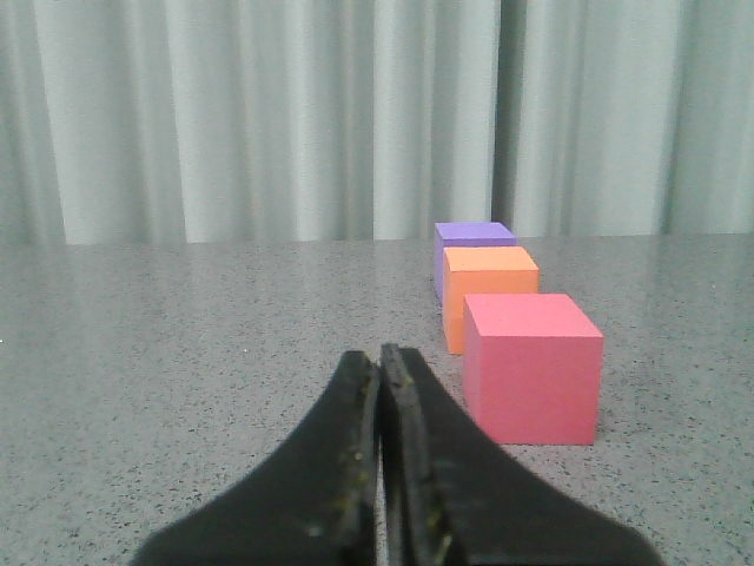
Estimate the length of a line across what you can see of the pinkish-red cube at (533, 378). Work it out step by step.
Real size: about 8.2 cm
Edges: (533, 294), (533, 443)
Size in pixels = 443 - 294 = 149 px
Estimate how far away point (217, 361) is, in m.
0.393
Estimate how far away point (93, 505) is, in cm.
25.6
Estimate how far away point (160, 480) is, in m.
0.273
